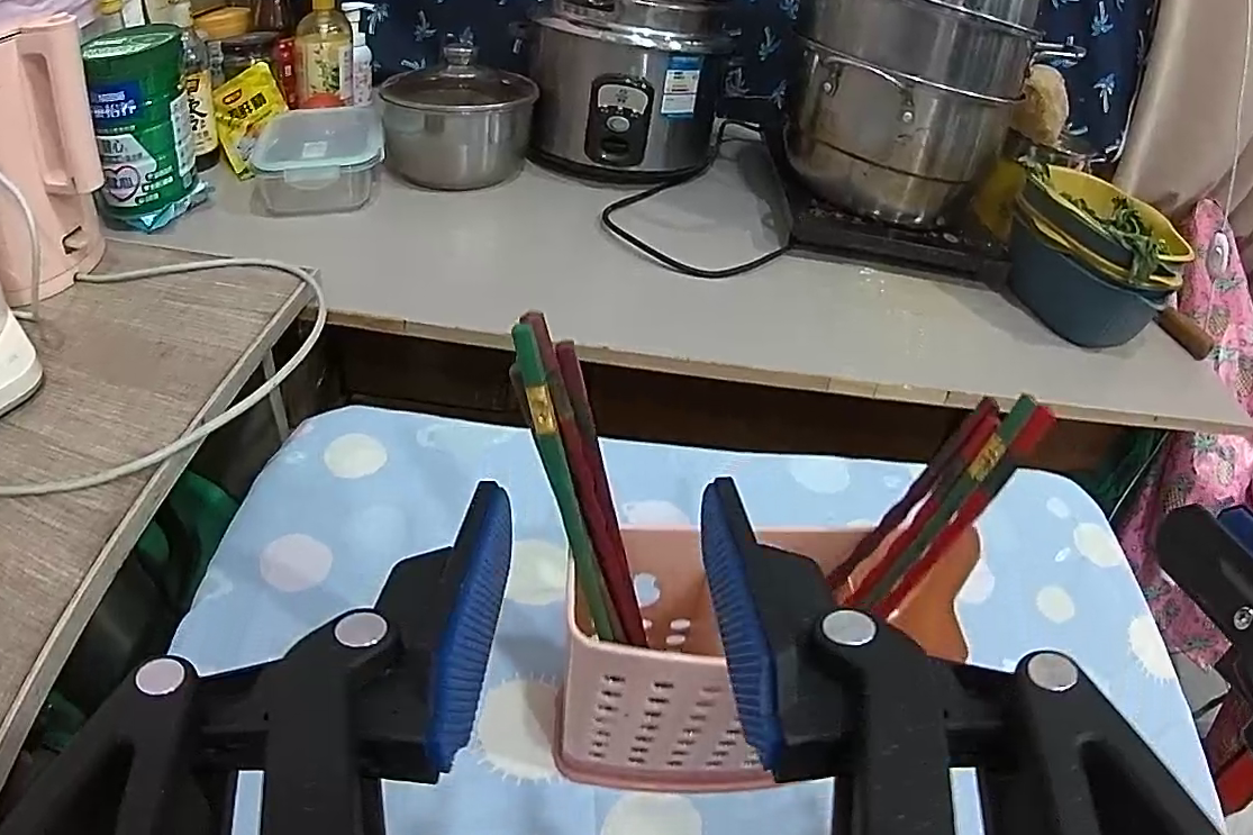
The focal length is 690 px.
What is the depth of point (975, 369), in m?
0.60
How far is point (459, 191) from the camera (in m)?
0.78
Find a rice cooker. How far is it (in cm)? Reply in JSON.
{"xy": [629, 36], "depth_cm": 72.6}
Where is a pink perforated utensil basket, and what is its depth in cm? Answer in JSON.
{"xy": [642, 716], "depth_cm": 25.4}
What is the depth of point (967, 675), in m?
0.07
